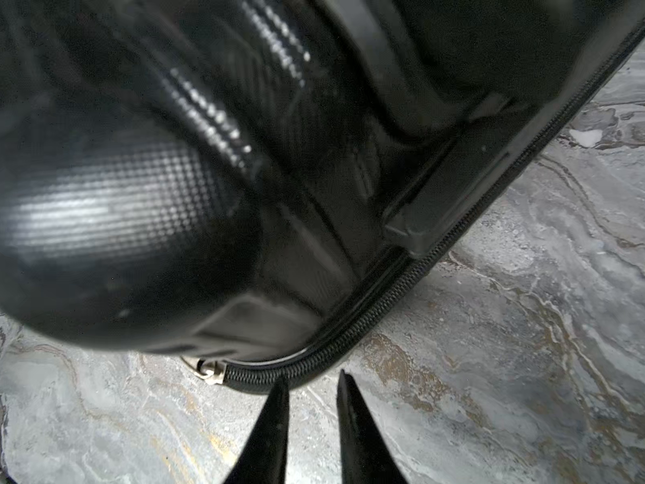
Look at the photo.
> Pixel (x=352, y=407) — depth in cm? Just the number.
8.0
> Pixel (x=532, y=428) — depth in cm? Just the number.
17.3
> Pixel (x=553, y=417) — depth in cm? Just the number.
17.3
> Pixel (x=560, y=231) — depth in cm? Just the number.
21.2
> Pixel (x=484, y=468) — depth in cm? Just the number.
17.2
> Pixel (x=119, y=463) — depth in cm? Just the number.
23.5
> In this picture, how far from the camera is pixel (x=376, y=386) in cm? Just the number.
20.5
